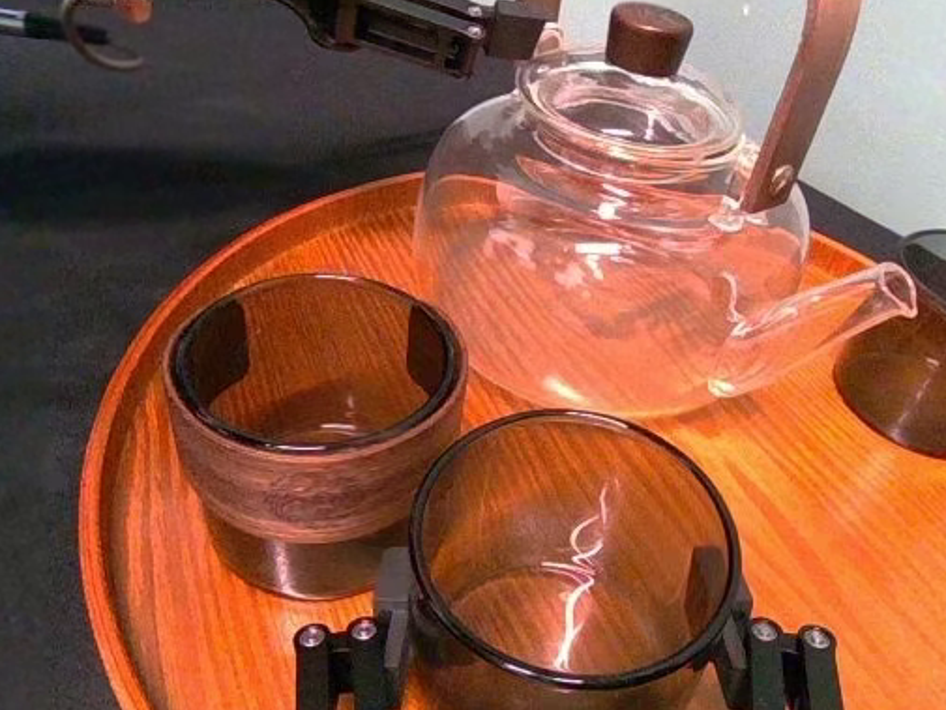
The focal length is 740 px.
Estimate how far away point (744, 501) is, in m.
0.240
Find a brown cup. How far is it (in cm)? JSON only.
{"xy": [317, 384], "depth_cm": 22.1}
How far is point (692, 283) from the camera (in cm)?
22.4
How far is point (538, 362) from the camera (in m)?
0.239
